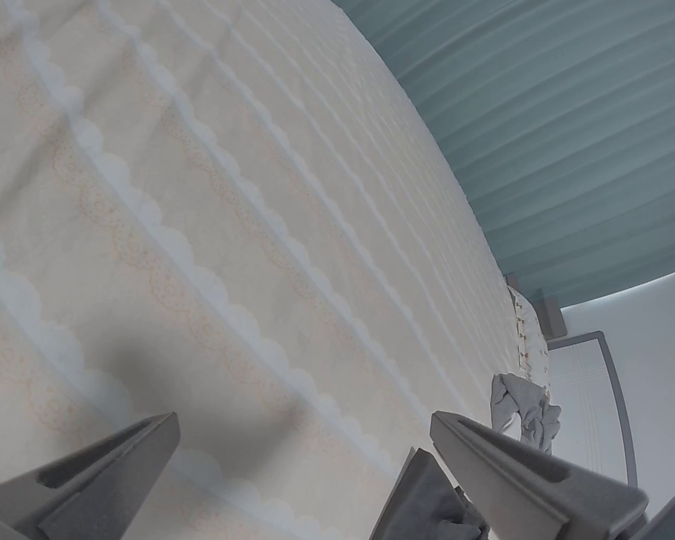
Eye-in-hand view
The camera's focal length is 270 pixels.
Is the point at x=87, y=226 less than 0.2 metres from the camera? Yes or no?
yes
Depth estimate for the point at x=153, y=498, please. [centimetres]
8 centimetres
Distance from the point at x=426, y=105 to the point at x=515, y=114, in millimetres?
438 millimetres
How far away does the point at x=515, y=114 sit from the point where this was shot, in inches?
44 inches
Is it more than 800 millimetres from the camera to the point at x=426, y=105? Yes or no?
yes
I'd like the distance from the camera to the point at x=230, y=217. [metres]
0.17 metres
